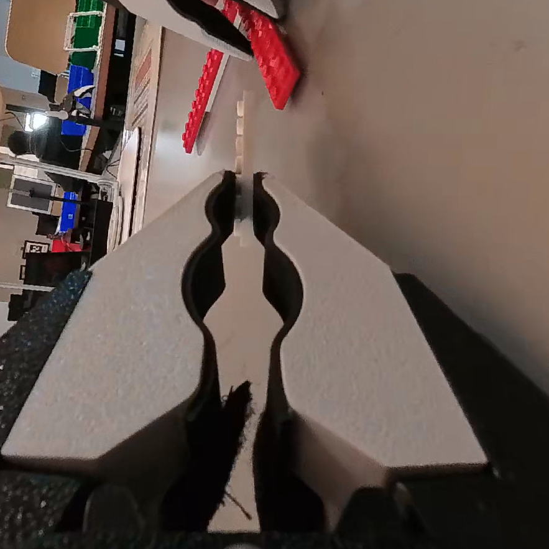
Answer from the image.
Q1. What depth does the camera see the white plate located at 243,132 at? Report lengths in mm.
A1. The camera is 145 millimetres from the white plate located at 243,132.

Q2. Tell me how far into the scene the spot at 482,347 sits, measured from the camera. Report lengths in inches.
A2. Roughly 3.3 inches from the viewpoint.

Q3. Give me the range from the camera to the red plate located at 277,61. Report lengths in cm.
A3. Estimated at 18.2 centimetres.

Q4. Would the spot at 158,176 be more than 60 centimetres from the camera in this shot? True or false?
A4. False

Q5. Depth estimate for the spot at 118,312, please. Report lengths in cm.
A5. 8.5 centimetres, roughly.

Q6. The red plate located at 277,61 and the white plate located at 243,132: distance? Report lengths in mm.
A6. Close to 54 millimetres.

